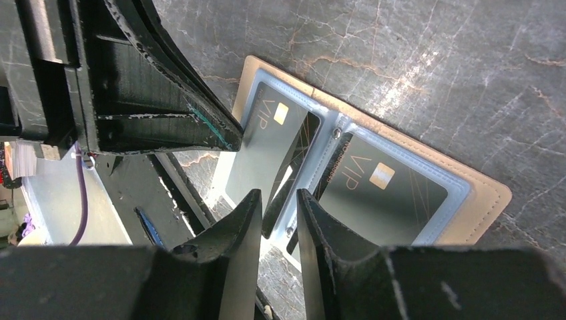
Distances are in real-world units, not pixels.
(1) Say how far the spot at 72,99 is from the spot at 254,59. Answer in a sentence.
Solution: The segment joining the spot at 72,99 and the spot at 254,59 has a length of 10.2 cm.
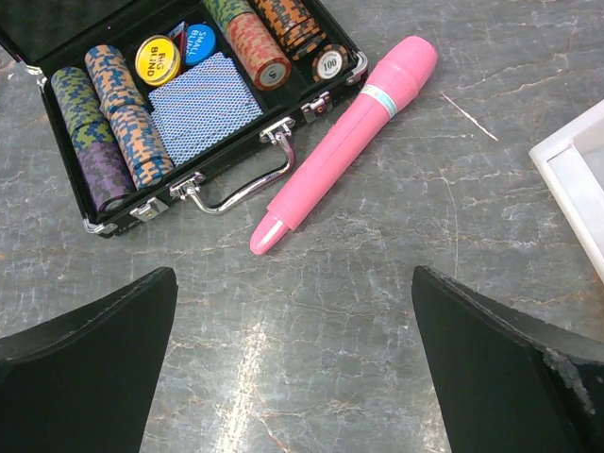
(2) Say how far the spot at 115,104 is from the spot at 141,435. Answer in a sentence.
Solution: The segment joining the spot at 115,104 and the spot at 141,435 has a length of 35.7 cm.
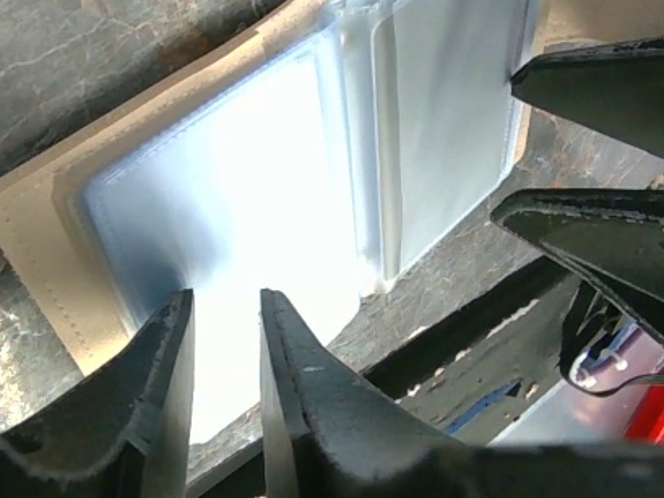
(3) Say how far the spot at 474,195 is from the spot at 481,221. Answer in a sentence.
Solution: The segment joining the spot at 474,195 and the spot at 481,221 has a length of 4.2 cm.
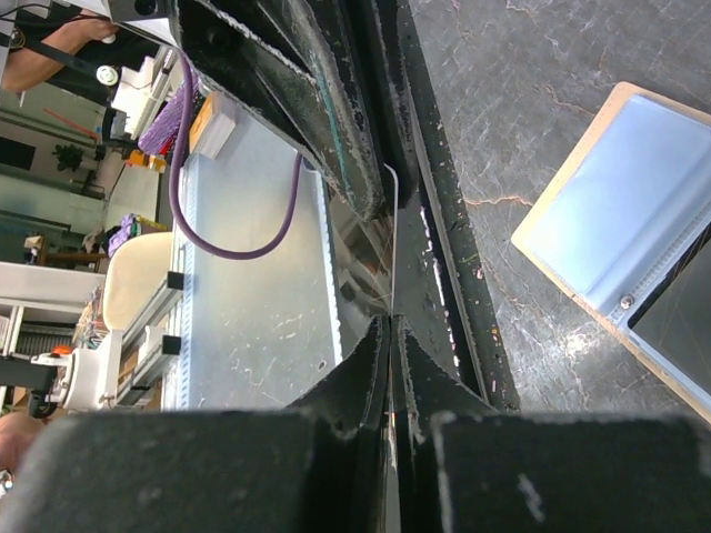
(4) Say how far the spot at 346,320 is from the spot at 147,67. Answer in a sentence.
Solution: The segment joining the spot at 346,320 and the spot at 147,67 has a length of 115.3 cm.
